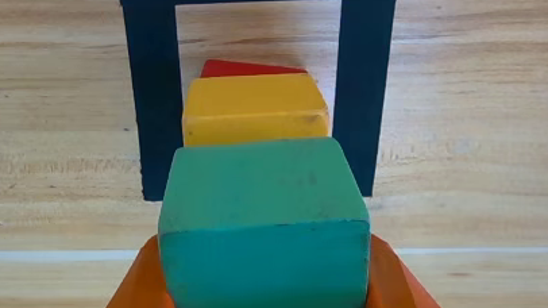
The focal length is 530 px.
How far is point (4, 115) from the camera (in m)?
0.22
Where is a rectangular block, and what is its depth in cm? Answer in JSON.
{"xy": [265, 220], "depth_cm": 10.6}
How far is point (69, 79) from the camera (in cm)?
21.5
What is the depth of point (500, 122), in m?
0.22
